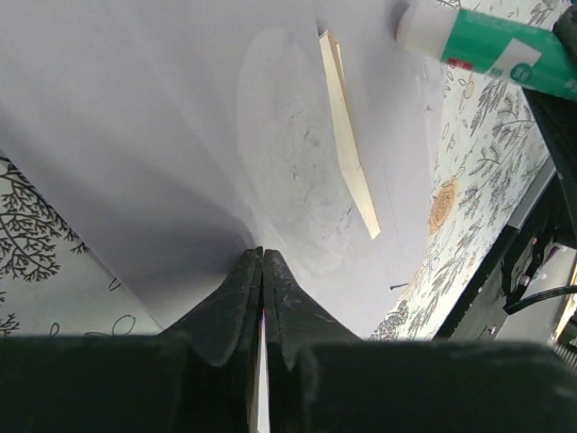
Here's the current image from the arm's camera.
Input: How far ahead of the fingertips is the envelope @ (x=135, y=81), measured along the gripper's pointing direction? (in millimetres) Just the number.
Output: 6
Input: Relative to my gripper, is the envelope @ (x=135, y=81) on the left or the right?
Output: left
